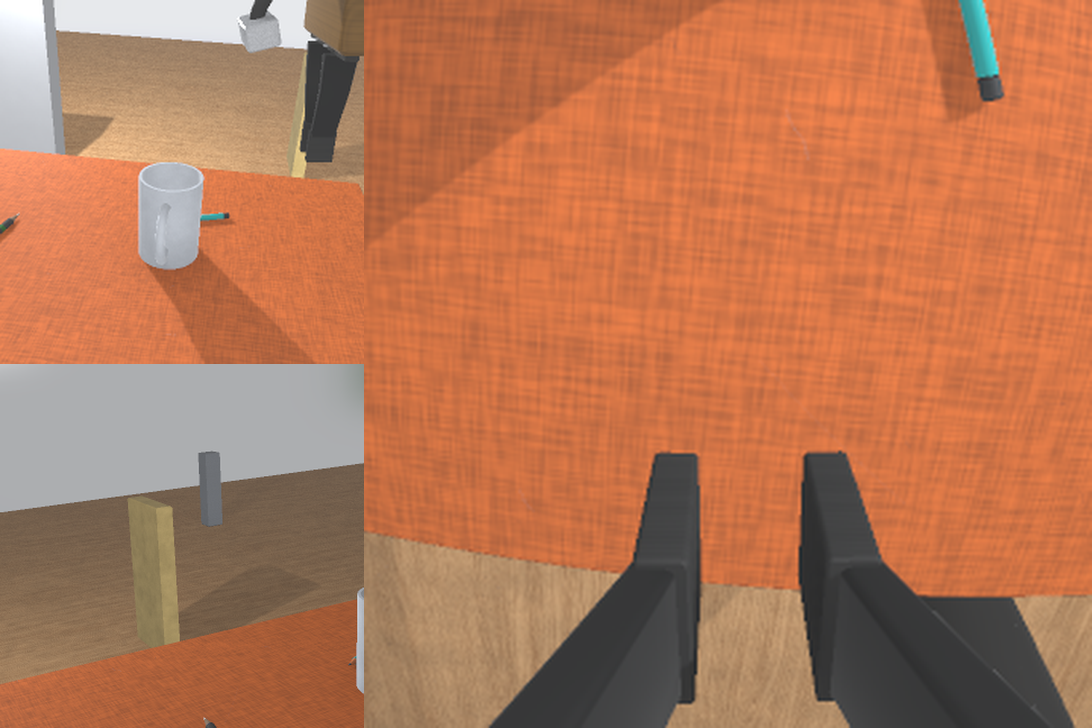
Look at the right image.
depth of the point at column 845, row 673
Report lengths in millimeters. 95 mm.
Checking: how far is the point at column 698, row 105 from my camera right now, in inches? 9.2 in.
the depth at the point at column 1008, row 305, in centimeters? 25.6 cm.
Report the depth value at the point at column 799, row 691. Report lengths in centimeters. 112.3 cm.
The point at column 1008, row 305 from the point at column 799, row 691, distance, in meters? 1.030 m.
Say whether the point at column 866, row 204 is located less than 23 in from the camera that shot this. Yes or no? Yes.
